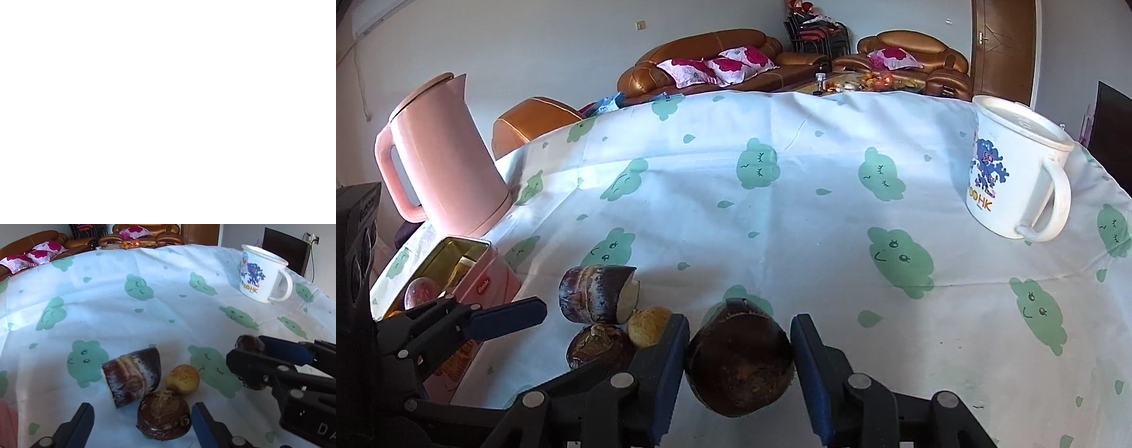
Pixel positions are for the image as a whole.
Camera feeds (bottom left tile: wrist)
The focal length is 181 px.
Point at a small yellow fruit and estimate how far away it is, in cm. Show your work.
Position in the image: (183, 379)
Edges: (170, 372), (198, 387)
Size in pixels = √((198 - 170)² + (387 - 372)²) = 32 px
True size ≈ 2.5 cm
Depth = focal length · true size / size in pixels = 181 · 2.5 / 32 = 14.1 cm
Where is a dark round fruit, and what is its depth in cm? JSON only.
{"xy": [163, 415], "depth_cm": 11.7}
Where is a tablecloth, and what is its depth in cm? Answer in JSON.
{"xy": [147, 305], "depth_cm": 25.4}
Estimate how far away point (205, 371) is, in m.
0.168
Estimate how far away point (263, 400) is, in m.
0.141
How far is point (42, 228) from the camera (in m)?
2.285
